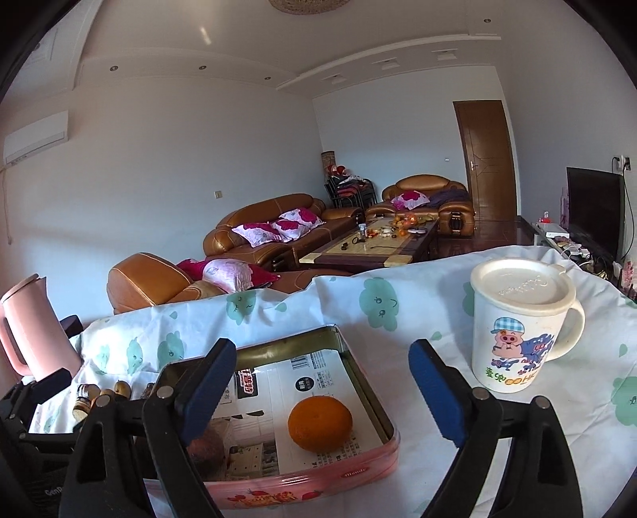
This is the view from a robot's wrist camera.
How far from the point at <400, 97> is the purple fruit at pixel <207, 448>? [mm] 4713
How far from the tin at pixel <359, 477> is the point at <155, 368>? [mm] 296
How far from the point at <308, 220> is the white lidded mug at pixel <517, 327>? [mm] 3018
How far from the point at <366, 414> is the point at <346, 123>? [mm] 4793
How far from the point at <176, 118> is the point at <442, 246>? [mm] 3541
Would the tin at pixel <359, 477> be more than 70 millimeters from the camera in this shot? yep
in the picture how much farther away the purple fruit at pixel <207, 448> is than the white lidded mug at pixel <517, 327>
[mm] 22
Work out how far the point at <308, 220> is from the camera's viewpoint. [mm] 3043
